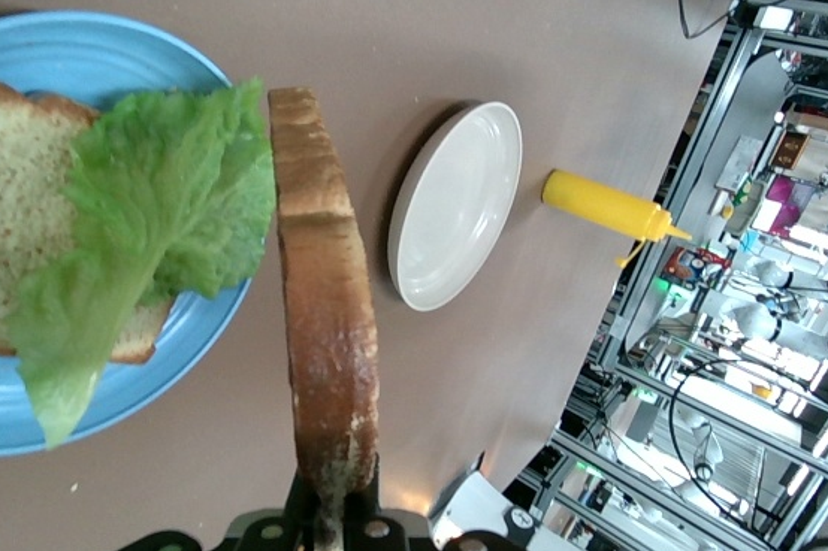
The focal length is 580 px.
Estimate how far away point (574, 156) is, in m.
0.797
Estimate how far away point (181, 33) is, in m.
0.273
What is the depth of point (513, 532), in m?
0.955
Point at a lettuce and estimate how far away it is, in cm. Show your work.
Position in the image: (171, 193)
Opposite edges: (12, 340), (262, 120)
Size in pixels = sqrt((262 - 12)^2 + (340 - 120)^2) = 333 px
Real size: about 14.3 cm
Distance from the camera = focal length * real size / size in pixels = 580 * 14.3 / 333 = 24.9 cm
